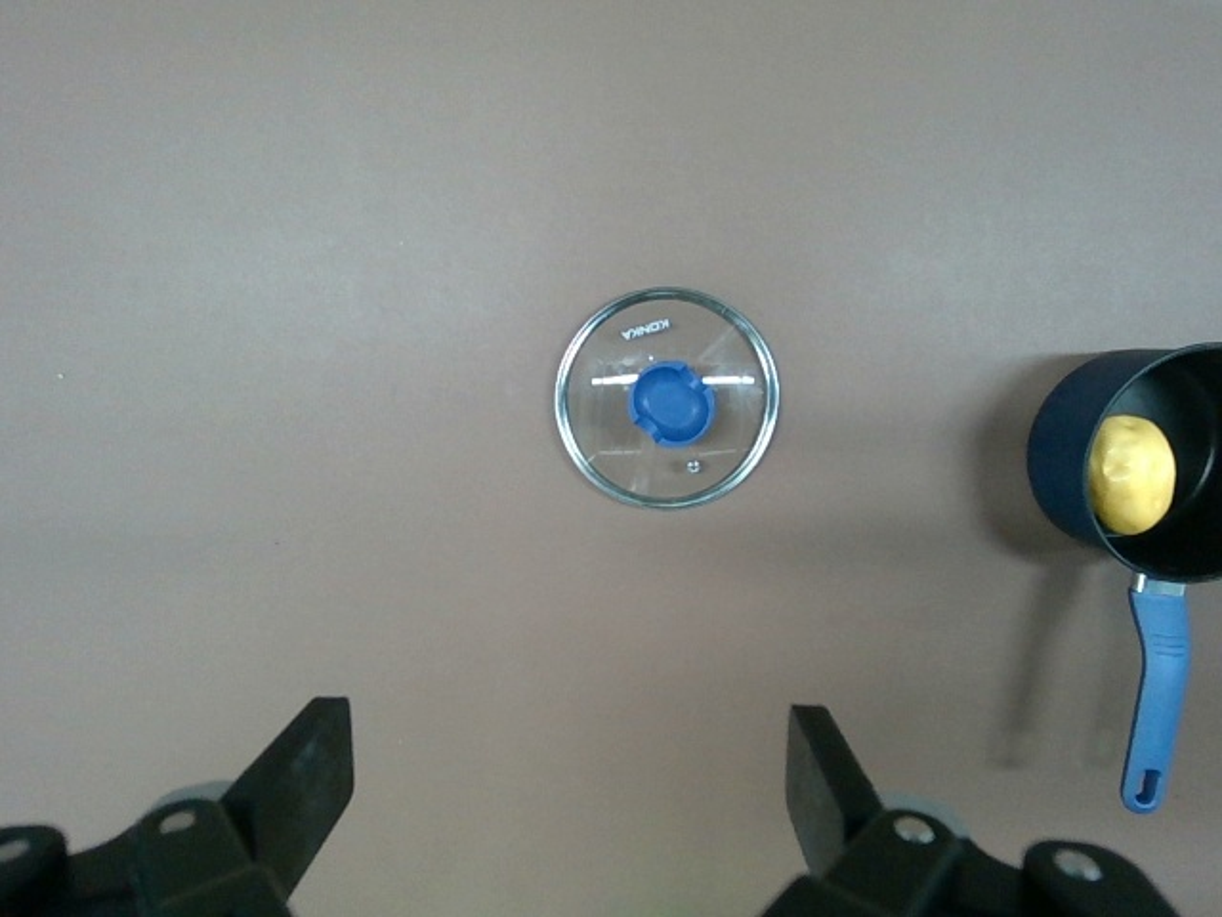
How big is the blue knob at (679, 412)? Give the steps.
Actual size ≈ 6.1 cm
Endpoints: (641, 374), (702, 435)
Apparent size = √((702 - 641)² + (435 - 374)²) = 86 px
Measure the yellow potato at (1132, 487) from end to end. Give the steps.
Actual size ≈ 8.7 cm
Endpoints: (1132, 417), (1132, 533)
Apparent size = 533 - 417 = 116 px
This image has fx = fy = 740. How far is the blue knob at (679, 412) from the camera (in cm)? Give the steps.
Distance = focal length · actual size / apparent size = 740 · 6.1 / 86 = 52.5 cm
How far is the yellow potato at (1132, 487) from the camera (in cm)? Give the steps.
Distance = focal length · actual size / apparent size = 740 · 8.7 / 116 = 55.5 cm
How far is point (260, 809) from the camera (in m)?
0.114
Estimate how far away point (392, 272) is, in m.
0.563
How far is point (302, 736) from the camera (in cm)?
13.0
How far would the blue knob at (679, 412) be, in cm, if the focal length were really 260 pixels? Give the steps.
Distance = focal length · actual size / apparent size = 260 · 6.1 / 86 = 18.4 cm
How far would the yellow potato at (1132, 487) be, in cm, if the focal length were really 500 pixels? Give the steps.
Distance = focal length · actual size / apparent size = 500 · 8.7 / 116 = 37.5 cm
